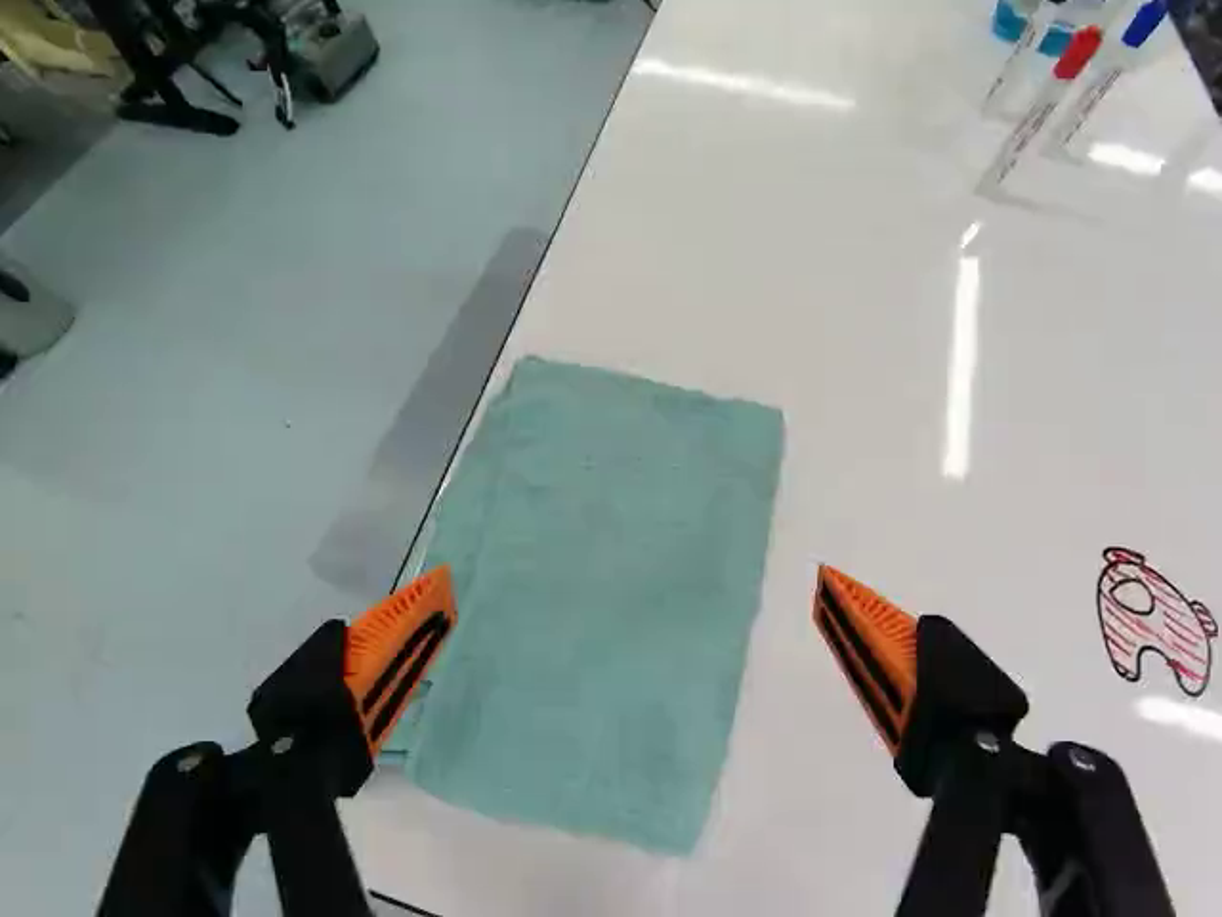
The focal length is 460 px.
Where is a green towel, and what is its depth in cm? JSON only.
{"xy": [611, 593], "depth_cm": 24.5}
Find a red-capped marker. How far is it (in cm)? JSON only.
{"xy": [1047, 106], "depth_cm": 31.6}
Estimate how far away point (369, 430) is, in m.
1.180
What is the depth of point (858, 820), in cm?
21.0
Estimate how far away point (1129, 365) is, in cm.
31.2
